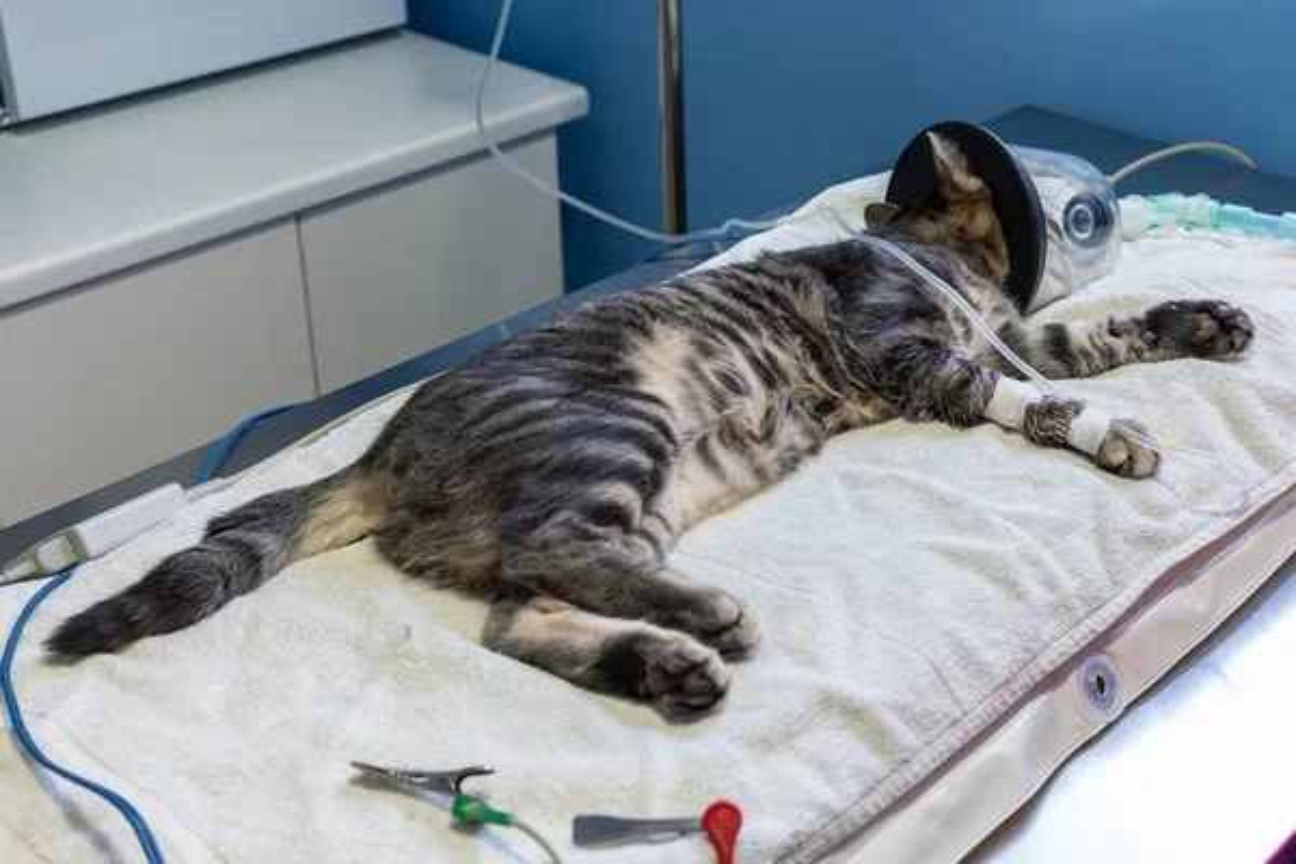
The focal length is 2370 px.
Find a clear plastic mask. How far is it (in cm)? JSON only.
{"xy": [1072, 221], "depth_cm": 162.4}
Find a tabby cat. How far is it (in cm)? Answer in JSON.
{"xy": [662, 441], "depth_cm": 144.1}
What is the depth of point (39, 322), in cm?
178.5
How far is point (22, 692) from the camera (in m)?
1.31
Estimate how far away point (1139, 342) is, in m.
1.54
